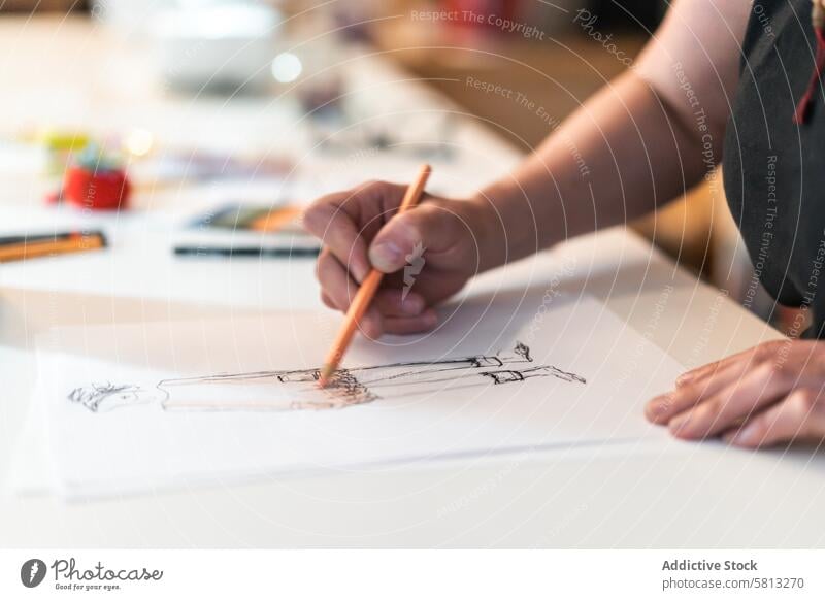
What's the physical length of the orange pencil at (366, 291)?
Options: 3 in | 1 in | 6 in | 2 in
6 in
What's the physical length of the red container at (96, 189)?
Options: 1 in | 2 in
2 in
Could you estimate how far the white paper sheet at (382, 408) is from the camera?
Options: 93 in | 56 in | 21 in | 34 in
34 in
